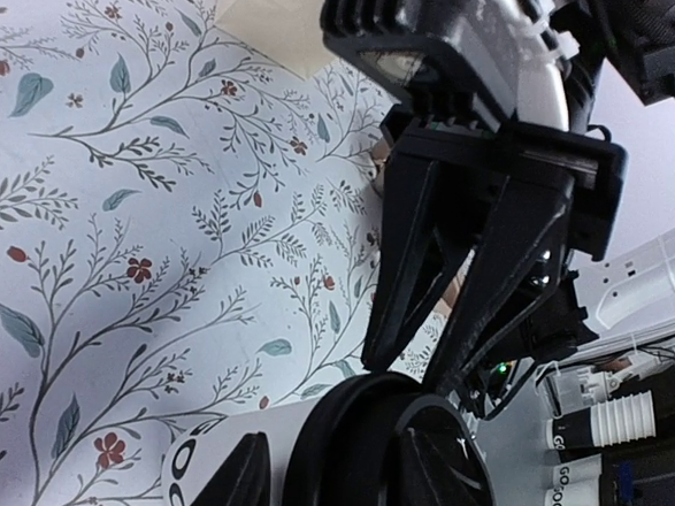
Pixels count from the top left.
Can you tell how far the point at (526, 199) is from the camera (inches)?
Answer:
4.4 in
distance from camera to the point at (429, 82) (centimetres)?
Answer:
8.7 cm
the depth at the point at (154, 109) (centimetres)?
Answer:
21.2 cm
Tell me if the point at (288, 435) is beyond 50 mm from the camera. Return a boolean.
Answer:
true
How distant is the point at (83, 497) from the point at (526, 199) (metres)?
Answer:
0.203 m
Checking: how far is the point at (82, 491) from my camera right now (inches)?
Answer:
4.7 in
